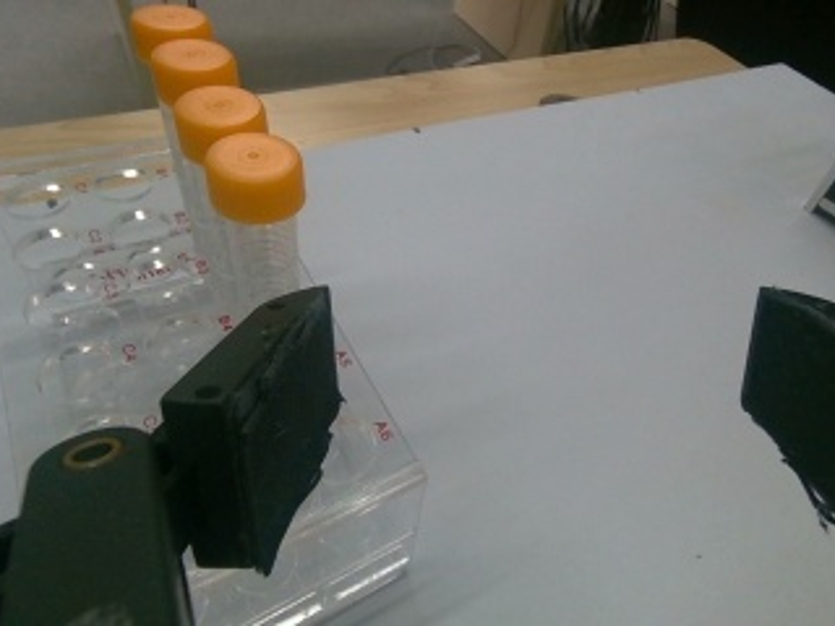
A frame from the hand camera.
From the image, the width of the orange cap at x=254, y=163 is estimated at 2.0 centimetres.
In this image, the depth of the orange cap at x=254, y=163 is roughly 12.3 centimetres.
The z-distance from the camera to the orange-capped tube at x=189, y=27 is 15.8 centimetres.
